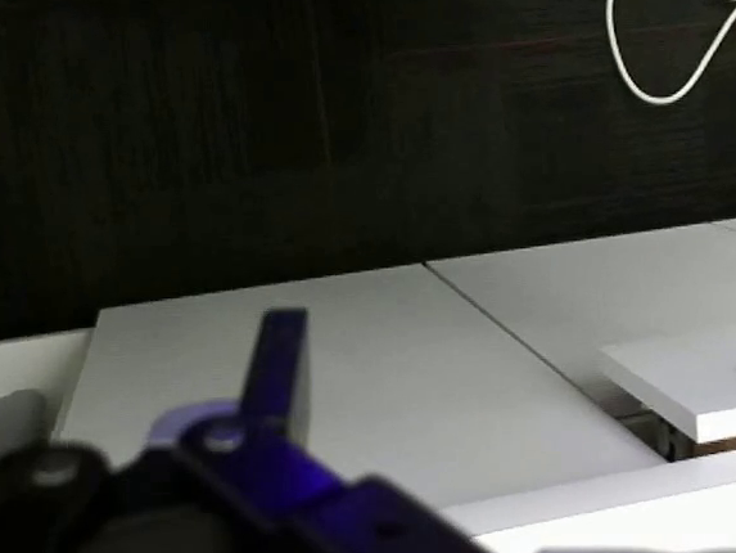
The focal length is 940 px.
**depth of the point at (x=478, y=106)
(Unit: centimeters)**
I'd say 137 centimeters.

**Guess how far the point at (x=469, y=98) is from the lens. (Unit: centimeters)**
Approximately 137 centimeters.

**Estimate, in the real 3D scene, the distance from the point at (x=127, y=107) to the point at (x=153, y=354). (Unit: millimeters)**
About 426 millimeters.

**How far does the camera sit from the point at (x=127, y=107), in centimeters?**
The depth is 128 centimeters.

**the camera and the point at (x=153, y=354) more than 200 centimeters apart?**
no

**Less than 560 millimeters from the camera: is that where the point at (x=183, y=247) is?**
no

